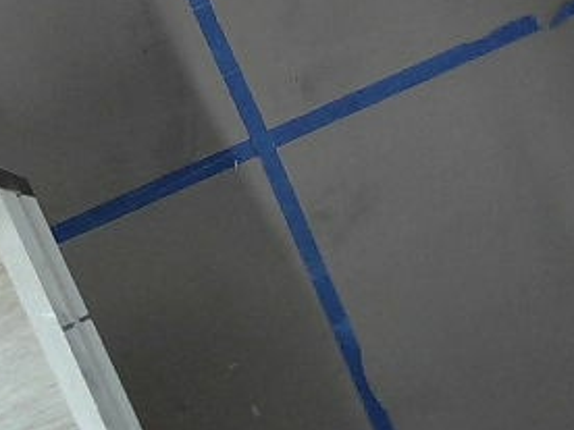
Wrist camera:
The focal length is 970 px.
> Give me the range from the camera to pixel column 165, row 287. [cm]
49.9 cm or so.
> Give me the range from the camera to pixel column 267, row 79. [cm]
Depth: 49.6 cm.
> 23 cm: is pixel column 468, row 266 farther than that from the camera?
yes
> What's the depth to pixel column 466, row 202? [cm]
The camera is 51.1 cm from pixel column 466, row 202.
